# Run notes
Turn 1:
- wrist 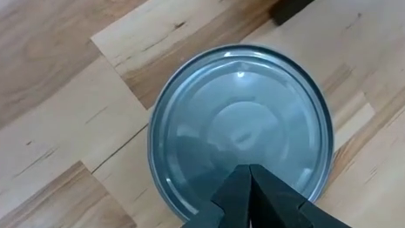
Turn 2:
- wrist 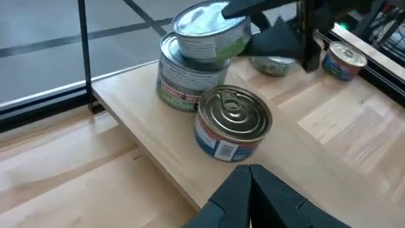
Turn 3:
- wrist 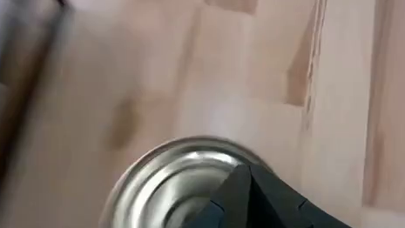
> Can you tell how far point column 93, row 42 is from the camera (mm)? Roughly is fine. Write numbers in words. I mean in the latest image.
Two hundred four millimetres
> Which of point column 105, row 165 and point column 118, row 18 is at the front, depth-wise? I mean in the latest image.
Point column 105, row 165
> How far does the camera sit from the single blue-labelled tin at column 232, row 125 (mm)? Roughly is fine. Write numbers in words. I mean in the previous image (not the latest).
Two hundred ninety-seven millimetres
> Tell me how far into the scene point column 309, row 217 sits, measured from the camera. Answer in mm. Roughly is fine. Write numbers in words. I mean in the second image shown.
Sixty-two millimetres
